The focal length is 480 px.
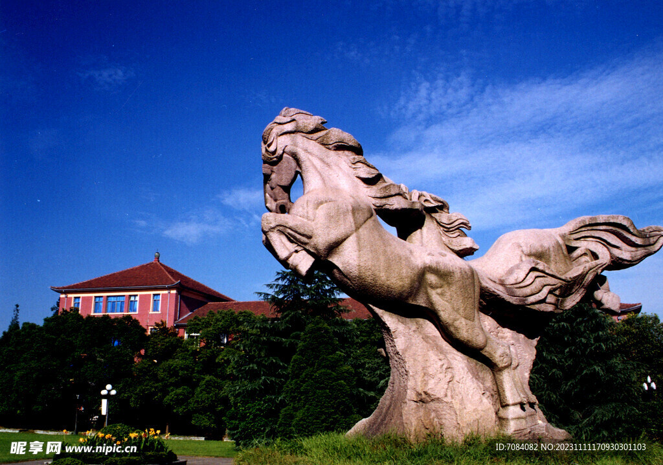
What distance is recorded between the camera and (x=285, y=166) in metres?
4.67

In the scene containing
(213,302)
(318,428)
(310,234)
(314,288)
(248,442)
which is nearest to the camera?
(310,234)

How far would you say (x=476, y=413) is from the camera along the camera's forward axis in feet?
13.3

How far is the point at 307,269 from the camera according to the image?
406 cm

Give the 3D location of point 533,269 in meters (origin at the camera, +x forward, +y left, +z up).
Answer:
(4.59, -1.91, -0.35)

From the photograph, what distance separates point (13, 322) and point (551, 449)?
7279 cm

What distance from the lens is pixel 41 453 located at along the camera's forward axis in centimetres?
1877

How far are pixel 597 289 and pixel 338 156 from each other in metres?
3.08

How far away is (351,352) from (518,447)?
51.1 ft

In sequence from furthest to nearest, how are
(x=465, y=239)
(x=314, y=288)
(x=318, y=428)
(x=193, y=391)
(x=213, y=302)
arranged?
(x=213, y=302) → (x=193, y=391) → (x=314, y=288) → (x=318, y=428) → (x=465, y=239)

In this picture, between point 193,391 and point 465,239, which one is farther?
point 193,391

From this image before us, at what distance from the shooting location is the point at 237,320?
1110 inches

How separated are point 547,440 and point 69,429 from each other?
1216 inches

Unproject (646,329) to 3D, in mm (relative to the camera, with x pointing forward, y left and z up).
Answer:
(27844, -18098, -5561)

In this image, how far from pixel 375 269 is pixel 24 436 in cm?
2719

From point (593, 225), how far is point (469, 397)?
91.9 inches

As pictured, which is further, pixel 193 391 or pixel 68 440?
pixel 193 391

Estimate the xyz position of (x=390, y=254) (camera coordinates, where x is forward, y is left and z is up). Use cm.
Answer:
(412, -50, -18)

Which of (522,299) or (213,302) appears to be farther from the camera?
(213,302)

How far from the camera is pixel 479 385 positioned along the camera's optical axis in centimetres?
416

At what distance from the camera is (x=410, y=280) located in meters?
4.12

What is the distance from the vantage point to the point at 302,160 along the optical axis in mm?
4594

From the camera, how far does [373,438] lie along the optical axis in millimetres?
3887
